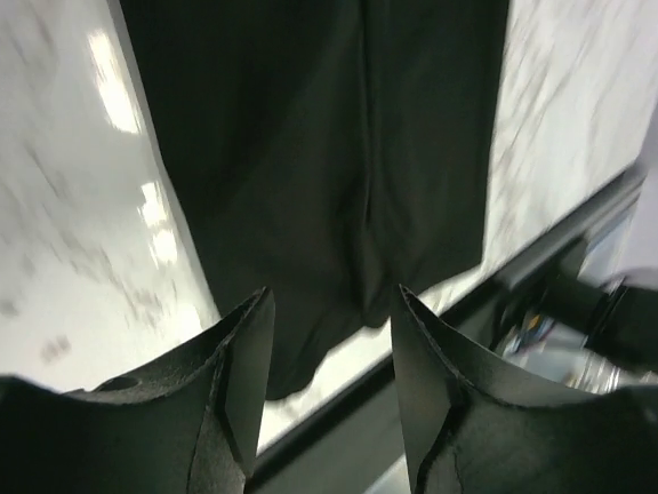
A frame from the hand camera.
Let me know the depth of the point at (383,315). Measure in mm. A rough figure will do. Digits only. 302
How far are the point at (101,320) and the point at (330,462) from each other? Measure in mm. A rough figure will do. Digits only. 233
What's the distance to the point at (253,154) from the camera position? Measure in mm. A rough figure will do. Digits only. 187
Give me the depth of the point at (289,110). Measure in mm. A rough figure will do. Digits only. 188
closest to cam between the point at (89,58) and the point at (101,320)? point at (89,58)
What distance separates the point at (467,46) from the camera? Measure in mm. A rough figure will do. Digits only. 249
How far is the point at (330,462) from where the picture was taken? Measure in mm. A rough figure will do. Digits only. 342
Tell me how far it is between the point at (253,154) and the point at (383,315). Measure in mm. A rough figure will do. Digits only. 158
